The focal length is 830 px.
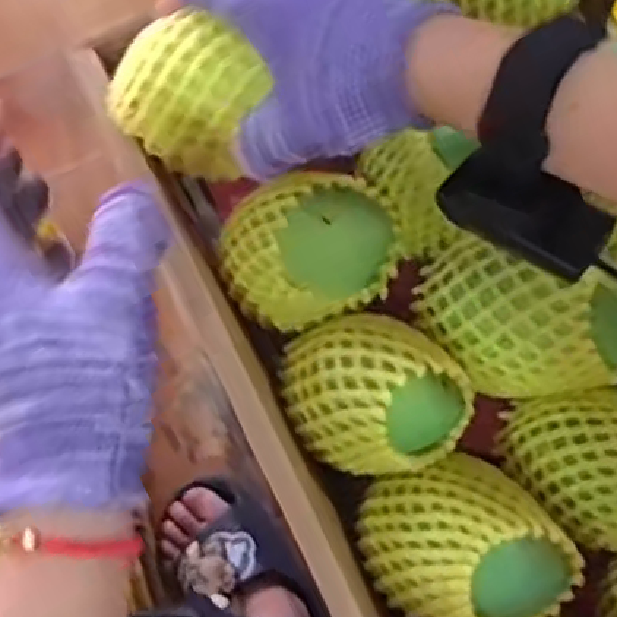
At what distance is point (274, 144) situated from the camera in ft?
1.143

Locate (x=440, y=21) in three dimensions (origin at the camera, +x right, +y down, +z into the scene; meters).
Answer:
(0.052, -0.111, 0.317)

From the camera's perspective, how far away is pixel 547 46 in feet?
1.024

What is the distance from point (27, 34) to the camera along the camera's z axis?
999 millimetres

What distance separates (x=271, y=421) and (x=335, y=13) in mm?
168

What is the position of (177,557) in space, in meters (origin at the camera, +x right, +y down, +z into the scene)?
(-0.113, 0.219, 0.745)

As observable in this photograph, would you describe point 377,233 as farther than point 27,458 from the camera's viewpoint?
Yes

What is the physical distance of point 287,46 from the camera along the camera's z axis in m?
0.336

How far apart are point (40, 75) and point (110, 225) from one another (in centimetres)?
80.4

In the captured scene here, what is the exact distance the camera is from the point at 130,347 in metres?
0.254

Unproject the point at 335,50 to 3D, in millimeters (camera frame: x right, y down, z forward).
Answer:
(11, -101, 323)

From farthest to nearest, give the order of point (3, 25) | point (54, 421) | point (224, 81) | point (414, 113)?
1. point (3, 25)
2. point (224, 81)
3. point (414, 113)
4. point (54, 421)

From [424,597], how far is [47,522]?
16.4 centimetres

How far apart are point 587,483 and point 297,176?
18.8cm

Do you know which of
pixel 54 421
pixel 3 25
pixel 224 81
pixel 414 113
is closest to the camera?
pixel 54 421

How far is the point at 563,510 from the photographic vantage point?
36.1 cm

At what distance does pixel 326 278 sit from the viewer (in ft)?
1.257

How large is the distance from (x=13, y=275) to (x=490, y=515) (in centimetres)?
20.4

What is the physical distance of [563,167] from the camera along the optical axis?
0.304 m

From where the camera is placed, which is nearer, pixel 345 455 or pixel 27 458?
pixel 27 458

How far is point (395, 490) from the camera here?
370 mm

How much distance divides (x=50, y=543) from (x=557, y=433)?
22.5 cm

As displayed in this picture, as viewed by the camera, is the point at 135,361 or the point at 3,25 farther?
the point at 3,25
